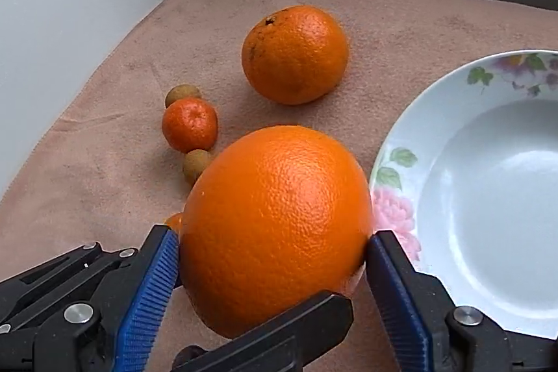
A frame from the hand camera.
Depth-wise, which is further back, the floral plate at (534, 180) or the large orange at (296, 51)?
the large orange

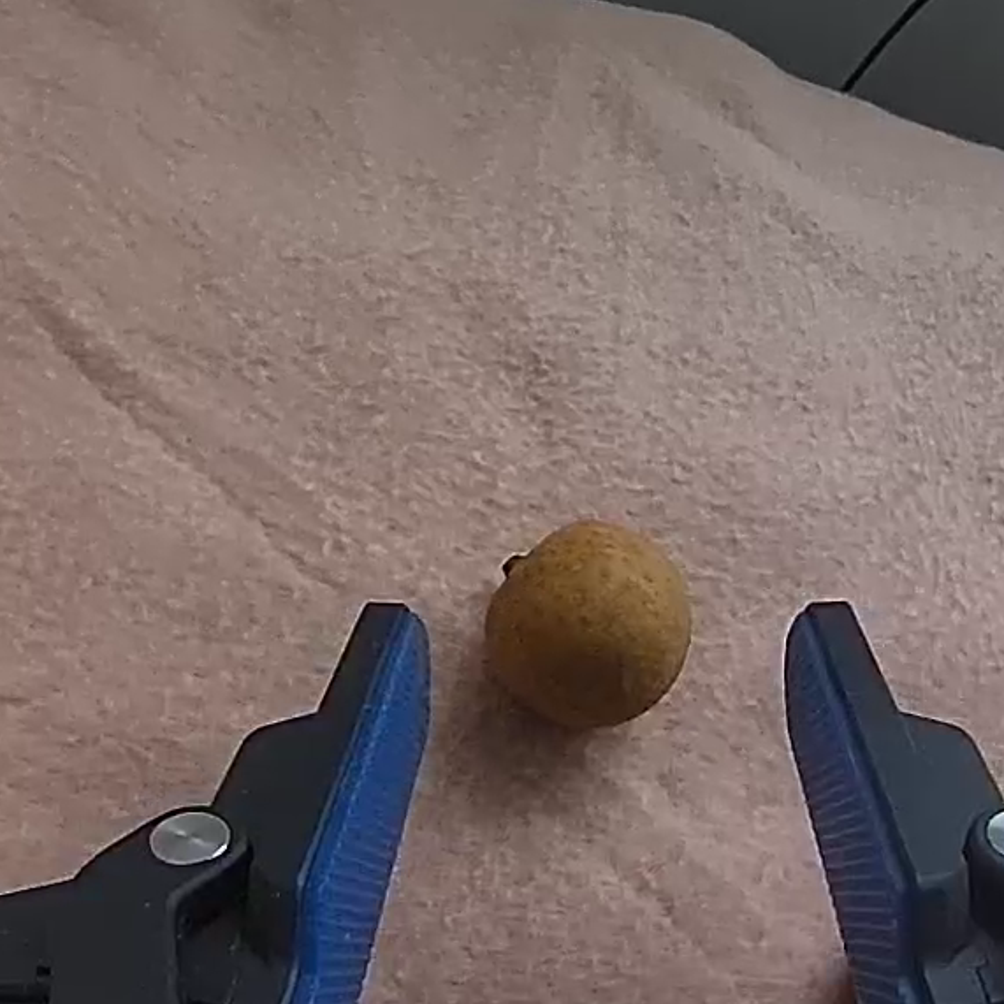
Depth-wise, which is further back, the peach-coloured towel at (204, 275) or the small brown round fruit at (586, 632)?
the peach-coloured towel

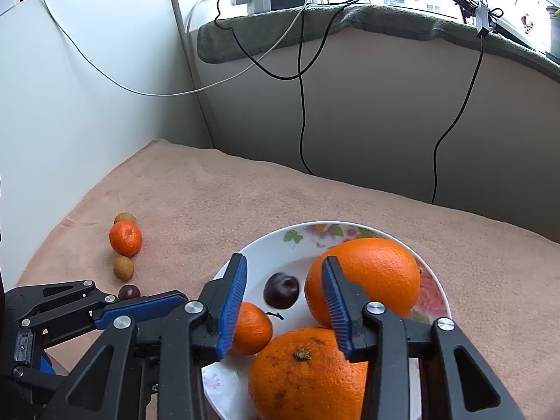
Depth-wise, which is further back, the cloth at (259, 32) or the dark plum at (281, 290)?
the cloth

